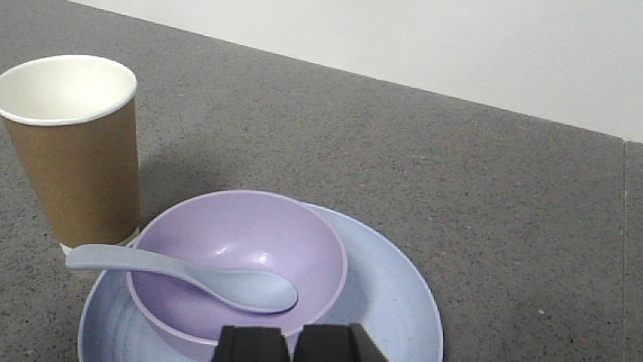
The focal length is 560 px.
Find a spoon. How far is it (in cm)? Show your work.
Pixel: (236, 284)
Edge pixels: (65, 257), (297, 298)
Size in the image = √((297 − 65)² + (298 − 257)²) = 236 px
Physical size ≈ 15.3 cm
Distance from the camera = focal length × physical size / size in the image = 560 × 15.3 / 236 = 36.3 cm
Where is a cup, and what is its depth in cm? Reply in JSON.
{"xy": [72, 152], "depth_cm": 34.7}
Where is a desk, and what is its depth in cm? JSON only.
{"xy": [516, 215], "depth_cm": 49.2}
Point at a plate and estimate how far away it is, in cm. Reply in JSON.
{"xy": [392, 326], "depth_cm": 37.3}
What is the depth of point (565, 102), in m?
0.61
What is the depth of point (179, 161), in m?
0.53
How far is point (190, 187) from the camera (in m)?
0.50
